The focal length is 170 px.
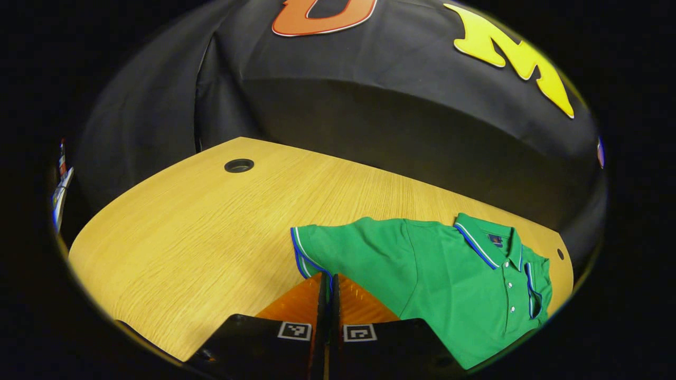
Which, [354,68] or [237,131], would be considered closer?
[354,68]

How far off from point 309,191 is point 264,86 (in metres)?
0.31

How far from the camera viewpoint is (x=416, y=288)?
0.12m

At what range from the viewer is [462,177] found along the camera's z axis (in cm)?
27.4

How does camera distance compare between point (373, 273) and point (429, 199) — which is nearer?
point (373, 273)

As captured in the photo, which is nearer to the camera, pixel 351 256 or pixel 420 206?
pixel 351 256

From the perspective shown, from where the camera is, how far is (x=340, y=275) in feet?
0.44

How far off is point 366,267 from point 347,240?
0.125ft

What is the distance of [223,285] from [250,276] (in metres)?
0.03

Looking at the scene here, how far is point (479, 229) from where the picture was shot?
19.1 centimetres

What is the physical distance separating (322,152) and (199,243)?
302 mm

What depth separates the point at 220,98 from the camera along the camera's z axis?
0.34m

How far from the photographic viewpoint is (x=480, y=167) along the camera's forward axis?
243mm

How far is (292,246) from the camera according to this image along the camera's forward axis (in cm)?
15.7

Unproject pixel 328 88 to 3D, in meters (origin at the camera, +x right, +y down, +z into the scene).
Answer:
(-0.017, -0.226, 0.269)

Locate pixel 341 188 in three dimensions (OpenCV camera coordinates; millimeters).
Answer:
(6, -7, 253)

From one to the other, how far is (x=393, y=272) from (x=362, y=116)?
11.23 inches

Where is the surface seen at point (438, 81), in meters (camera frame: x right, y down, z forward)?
(0.174, -0.219, 0.191)

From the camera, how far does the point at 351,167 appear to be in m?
0.32

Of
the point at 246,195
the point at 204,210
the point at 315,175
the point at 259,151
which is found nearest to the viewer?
the point at 204,210

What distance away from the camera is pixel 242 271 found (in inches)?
4.77

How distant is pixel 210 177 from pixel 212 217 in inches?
4.29

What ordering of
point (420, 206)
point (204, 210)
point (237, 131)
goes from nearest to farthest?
point (204, 210), point (420, 206), point (237, 131)
